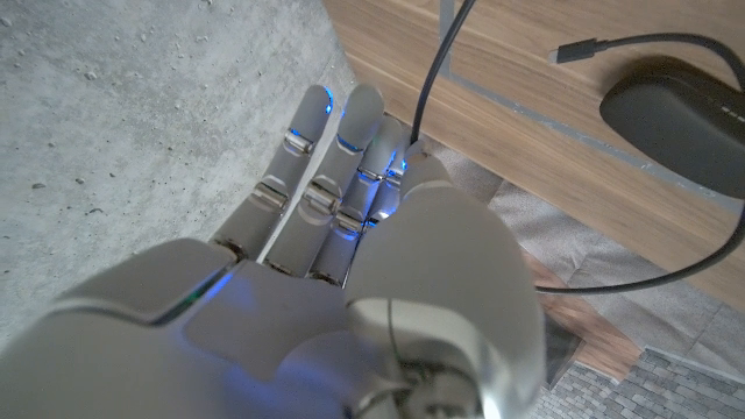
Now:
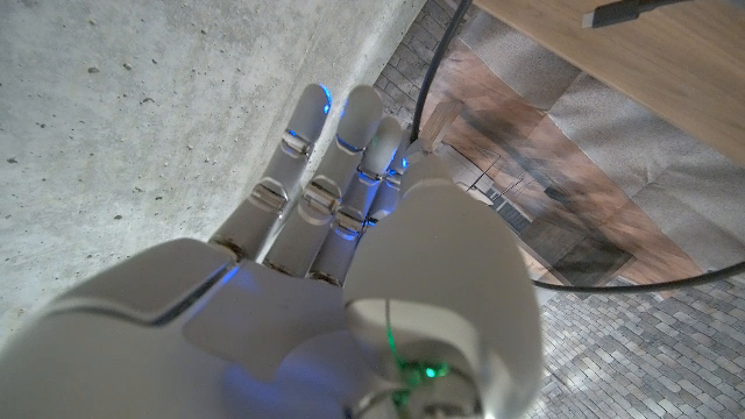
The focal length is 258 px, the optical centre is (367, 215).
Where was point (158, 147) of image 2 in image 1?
[97, 256]
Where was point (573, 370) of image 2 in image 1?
out of view
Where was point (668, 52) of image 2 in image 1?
[560, 172]
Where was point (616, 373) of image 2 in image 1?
out of view
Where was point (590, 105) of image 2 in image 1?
[516, 205]
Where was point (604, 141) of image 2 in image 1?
[533, 234]
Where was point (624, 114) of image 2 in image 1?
[543, 212]
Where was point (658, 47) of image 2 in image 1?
[552, 167]
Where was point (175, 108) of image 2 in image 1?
[125, 217]
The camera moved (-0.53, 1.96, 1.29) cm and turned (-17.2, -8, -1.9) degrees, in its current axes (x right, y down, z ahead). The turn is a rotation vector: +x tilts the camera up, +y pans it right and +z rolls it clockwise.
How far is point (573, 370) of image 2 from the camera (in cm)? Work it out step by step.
Match in image 1: out of view, so can't triangulate
Depth by eye: about 57.4 cm
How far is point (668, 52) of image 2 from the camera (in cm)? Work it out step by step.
Match in image 1: (560, 172)
Lens distortion: small, but non-square pixels can throw off triangulation
Depth by eye: about 32.4 cm
